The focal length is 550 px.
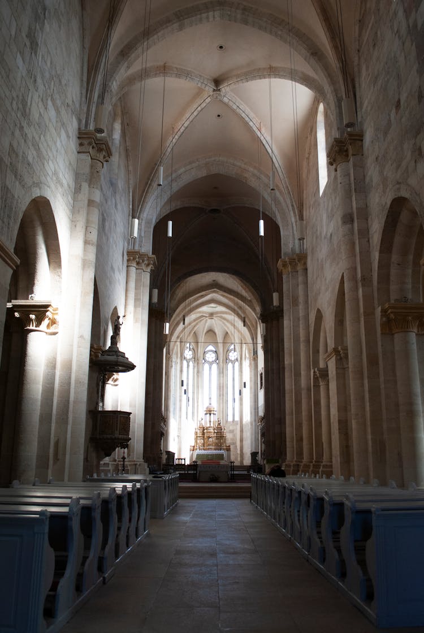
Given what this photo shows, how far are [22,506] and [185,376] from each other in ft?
139

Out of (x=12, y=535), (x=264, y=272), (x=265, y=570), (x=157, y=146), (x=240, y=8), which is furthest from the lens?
(x=264, y=272)

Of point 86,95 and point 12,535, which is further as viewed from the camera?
point 86,95

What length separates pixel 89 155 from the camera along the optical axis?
12.7 meters

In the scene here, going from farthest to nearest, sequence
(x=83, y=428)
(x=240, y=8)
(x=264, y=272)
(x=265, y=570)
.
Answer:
1. (x=264, y=272)
2. (x=240, y=8)
3. (x=83, y=428)
4. (x=265, y=570)

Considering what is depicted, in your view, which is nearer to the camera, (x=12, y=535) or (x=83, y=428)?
(x=12, y=535)

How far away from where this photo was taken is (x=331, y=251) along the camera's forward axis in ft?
51.6

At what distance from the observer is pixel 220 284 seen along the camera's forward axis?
3712 centimetres

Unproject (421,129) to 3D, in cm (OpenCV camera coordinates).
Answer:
(343, -306, 903)

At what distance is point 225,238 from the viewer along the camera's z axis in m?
30.0

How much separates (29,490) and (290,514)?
4.09 metres

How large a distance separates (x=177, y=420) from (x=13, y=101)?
37.2 meters

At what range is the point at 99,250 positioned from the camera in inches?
600

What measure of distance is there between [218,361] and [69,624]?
143 ft

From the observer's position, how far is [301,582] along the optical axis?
5.75 meters

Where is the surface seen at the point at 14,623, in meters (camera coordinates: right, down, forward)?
(-1.35, 2.10, 3.78)

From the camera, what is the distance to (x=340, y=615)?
4.55m

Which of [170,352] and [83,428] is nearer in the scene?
[83,428]

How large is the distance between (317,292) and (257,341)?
69.4 feet

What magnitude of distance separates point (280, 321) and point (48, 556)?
79.0 ft

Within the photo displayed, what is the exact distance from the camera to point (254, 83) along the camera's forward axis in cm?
1850

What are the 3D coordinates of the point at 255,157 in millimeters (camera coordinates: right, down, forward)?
(1719, -6326, 21953)

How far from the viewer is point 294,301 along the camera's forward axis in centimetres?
2053
